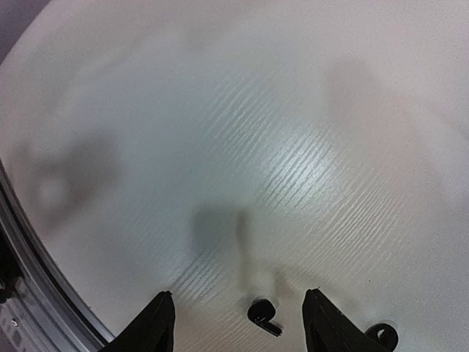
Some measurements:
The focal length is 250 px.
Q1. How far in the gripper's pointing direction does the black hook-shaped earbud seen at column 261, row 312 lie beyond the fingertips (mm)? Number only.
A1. 37

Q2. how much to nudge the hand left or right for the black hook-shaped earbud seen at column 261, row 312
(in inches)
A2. right 0.6

